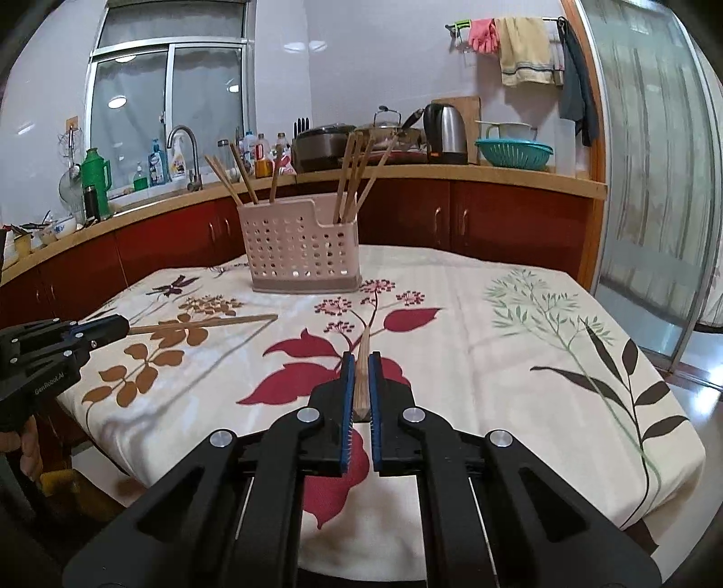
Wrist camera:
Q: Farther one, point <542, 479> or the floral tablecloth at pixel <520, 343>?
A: the floral tablecloth at pixel <520, 343>
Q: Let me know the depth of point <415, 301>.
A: about 38.8 cm
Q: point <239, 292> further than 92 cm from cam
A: no
